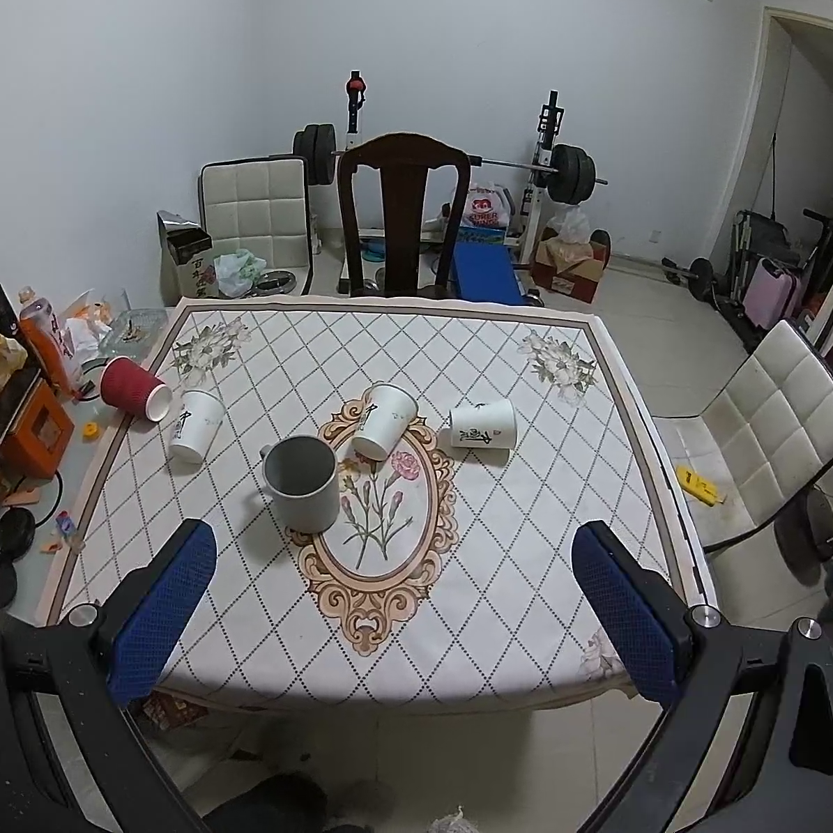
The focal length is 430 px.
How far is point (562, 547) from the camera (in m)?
0.511
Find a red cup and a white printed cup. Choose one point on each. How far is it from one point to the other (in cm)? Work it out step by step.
Red cup: at (126, 387), depth ≈ 58.9 cm
White printed cup: at (390, 409), depth ≈ 58.4 cm
Offset in the image plane ≈ 41.9 cm
Depth offset = 58.9 - 58.4 = 0.5 cm
Distance = √(offset in the image plane² + depth offset²) = √(41.9² + 0.5²) = 41.9 cm
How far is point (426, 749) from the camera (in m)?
0.832
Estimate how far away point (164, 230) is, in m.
1.137
